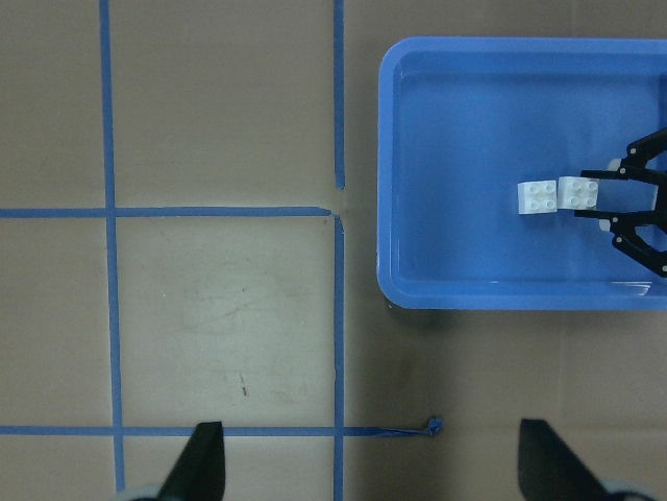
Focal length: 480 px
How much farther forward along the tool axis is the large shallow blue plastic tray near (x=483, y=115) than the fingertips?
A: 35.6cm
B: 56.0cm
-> A
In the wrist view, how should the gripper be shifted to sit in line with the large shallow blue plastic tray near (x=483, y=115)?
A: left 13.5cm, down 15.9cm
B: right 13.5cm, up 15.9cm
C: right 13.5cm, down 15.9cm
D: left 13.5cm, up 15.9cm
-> B
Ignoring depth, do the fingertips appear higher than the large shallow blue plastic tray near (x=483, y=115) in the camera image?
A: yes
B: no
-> B
